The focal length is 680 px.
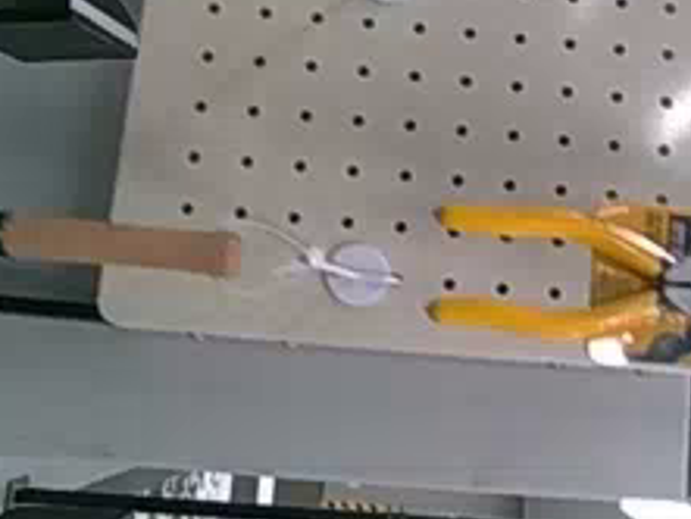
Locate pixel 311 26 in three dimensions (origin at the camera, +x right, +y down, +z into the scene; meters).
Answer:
(-0.017, -0.132, 0.395)

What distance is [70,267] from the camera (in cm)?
41.9

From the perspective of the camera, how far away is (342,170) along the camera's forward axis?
1.247 feet

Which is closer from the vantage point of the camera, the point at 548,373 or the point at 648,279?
the point at 648,279

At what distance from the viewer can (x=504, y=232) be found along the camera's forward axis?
0.276m

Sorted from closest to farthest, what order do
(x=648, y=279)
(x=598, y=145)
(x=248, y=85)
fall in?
(x=648, y=279) → (x=598, y=145) → (x=248, y=85)

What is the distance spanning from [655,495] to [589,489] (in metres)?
0.039

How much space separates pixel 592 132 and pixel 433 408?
0.181 metres

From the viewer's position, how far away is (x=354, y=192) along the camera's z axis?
377mm

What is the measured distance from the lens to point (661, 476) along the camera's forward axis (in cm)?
36.3

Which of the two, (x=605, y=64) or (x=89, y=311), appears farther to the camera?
(x=89, y=311)

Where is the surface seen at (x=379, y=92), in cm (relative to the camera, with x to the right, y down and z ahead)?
(2.1, -9.4, 38.5)

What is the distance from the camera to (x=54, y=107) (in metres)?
0.434

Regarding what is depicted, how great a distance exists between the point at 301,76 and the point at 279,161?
1.97 inches

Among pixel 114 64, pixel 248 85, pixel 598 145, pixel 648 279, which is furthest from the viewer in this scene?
pixel 114 64

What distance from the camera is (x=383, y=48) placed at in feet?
1.275

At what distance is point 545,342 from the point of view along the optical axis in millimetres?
354

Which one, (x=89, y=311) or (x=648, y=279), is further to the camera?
(x=89, y=311)

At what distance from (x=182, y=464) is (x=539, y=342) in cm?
20.9

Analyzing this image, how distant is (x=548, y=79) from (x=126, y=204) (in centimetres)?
24.3

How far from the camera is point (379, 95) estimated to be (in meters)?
0.384

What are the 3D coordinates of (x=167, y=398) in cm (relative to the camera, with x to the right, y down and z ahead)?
(-9.7, 7.8, 39.6)

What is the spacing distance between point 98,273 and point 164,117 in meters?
0.099
